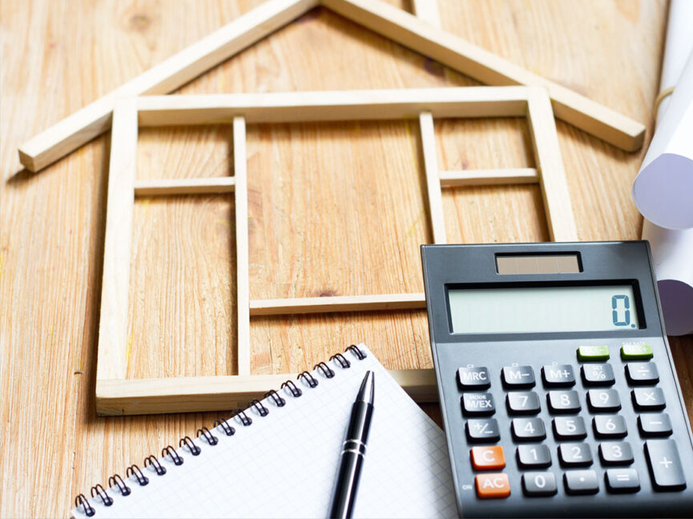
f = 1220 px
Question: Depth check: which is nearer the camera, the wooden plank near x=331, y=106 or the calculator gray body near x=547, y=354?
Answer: calculator gray body

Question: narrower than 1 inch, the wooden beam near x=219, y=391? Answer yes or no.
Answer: Yes.

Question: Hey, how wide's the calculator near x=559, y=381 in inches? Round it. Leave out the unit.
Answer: 4

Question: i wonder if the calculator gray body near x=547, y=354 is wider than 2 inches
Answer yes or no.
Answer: Yes.

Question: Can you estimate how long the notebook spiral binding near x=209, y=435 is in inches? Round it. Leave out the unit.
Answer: 5

